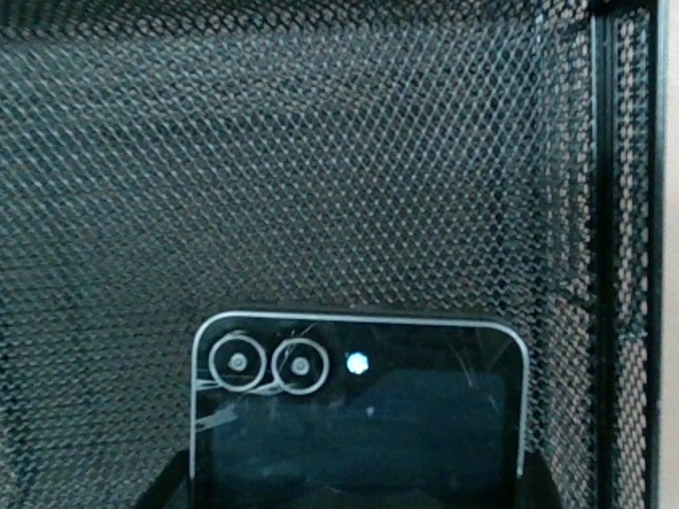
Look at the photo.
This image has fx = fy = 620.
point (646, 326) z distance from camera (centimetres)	14.6
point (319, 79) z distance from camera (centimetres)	27.4
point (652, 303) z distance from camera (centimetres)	14.3
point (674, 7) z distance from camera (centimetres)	26.8
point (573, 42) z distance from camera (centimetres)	16.1
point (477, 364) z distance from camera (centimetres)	13.2
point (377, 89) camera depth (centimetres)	27.4
